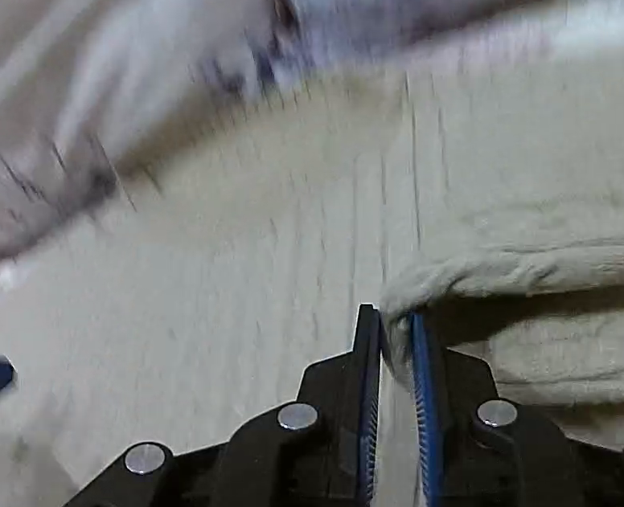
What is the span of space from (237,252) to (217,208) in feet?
0.104

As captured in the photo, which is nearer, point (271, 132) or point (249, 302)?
point (249, 302)

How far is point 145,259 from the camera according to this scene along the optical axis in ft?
0.692

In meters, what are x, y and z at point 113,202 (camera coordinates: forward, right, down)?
(0.285, -0.122, -0.028)

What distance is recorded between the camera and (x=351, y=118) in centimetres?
17.8

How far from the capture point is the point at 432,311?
108 millimetres

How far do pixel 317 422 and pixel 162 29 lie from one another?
248 mm

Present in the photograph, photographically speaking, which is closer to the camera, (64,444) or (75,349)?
(64,444)

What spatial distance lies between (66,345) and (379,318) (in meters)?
0.177

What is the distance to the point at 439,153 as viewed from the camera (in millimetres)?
139

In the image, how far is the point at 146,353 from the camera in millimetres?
174

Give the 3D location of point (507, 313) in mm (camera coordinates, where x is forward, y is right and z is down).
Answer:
(101, 42, 14)

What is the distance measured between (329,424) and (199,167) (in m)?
0.171

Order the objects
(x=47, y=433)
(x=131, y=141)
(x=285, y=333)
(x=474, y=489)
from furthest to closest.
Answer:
(x=131, y=141), (x=47, y=433), (x=285, y=333), (x=474, y=489)

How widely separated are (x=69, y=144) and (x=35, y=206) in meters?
0.107

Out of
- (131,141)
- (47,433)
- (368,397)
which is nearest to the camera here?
(368,397)

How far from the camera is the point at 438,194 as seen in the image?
0.421 ft

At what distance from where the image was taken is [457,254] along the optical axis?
10.5cm

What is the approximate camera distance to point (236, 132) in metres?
0.230

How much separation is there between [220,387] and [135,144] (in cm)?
21.3

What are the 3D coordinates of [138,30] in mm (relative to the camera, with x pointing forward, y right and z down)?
(255, -105, -124)

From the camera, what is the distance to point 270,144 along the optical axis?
0.202 meters

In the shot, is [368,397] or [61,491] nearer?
[368,397]
